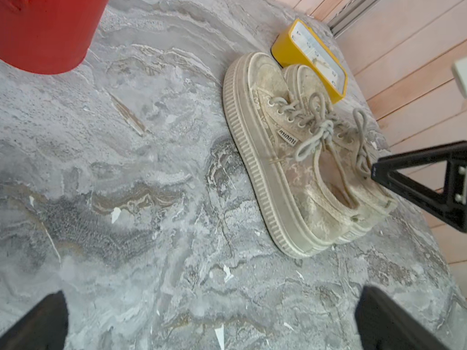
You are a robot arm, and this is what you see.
Give an estimate of the overall length of the shoe near (282,138). Report lengths in centimeters.
approx. 23.1 cm

Compute the depth of the shoe near (282,138) in camera coordinates. Report lengths in centimeters.
approx. 35.3 cm

